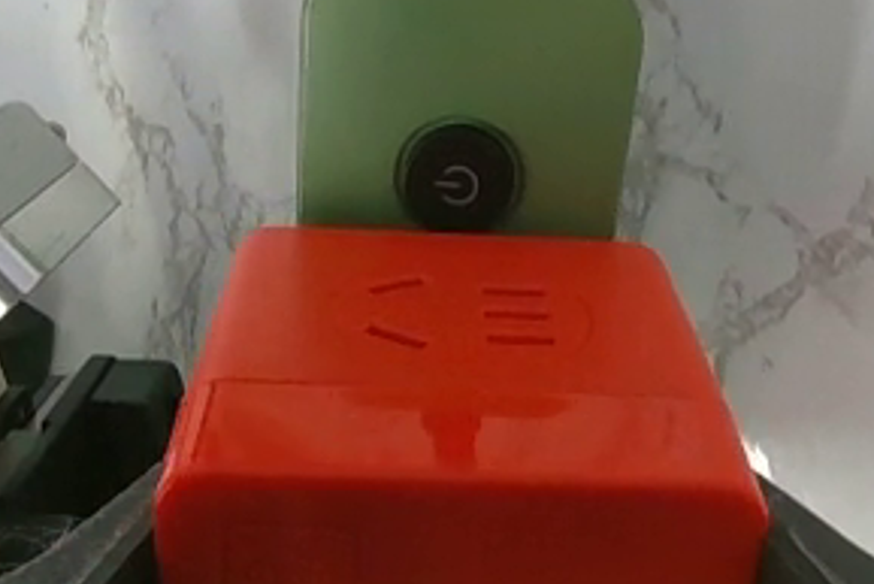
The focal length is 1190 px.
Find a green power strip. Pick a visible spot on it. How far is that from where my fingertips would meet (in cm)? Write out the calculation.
Where the fingertips would meet: pixel (456, 489), depth ≈ 14.9 cm
Green power strip: pixel (467, 65), depth ≈ 14.9 cm
Ahead = object depth - fingertip depth = 14.9 - 14.9 = 0.0 cm
Right of the fingertips ≈ 0.1 cm
Down from the fingertips ≈ -5.3 cm
Total distance = √(ahead² + right² + down²) = √(0.0² + 0.1² + (-5.3)²) = 5.3 cm
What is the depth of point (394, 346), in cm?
13.0
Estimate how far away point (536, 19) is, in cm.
14.7
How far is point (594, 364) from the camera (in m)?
0.129
